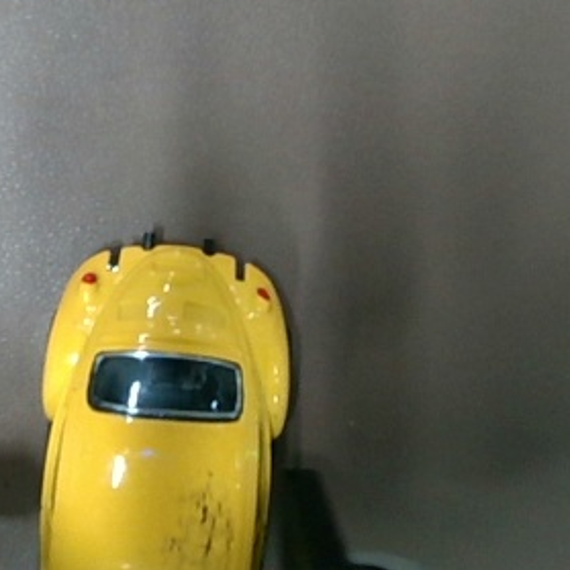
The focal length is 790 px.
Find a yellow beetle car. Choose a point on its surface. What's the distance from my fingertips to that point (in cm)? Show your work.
Where the fingertips would meet: at (134, 506), depth ≈ 16.4 cm
Yellow beetle car: at (166, 381), depth ≈ 13.1 cm
Forward = object depth − fingertip depth = 13.1 − 16.4 = -3.3 cm
Right of the fingertips ≈ 0.7 cm
Down from the fingertips ≈ -3.4 cm
Total distance = √(forward² + right² + down²) = √((-3.3)² + 0.7² + (-3.4)²) = 4.8 cm
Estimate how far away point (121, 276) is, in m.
0.15
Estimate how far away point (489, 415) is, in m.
0.17
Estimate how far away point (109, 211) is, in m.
0.16
